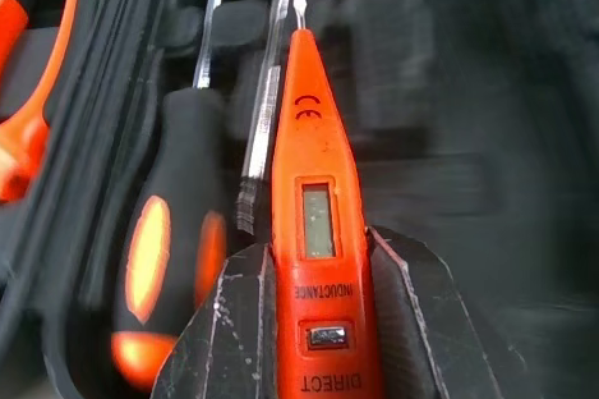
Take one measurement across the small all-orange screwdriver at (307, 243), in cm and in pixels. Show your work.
Actual span ~ 1.7 cm
Endpoints: (272, 245), (365, 242)
Span in pixels = sqrt((365 - 272)**2 + (245 - 242)**2) = 93 px
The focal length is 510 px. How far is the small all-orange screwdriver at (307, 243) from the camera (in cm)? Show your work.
Depth = focal length * actual span / span in pixels = 510 * 1.7 / 93 = 9.3 cm
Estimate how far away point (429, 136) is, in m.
0.127
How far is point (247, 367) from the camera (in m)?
0.061
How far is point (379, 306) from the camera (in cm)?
8.2
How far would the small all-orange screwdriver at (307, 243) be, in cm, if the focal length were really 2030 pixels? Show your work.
Depth = focal length * actual span / span in pixels = 2030 * 1.7 / 93 = 37.1 cm
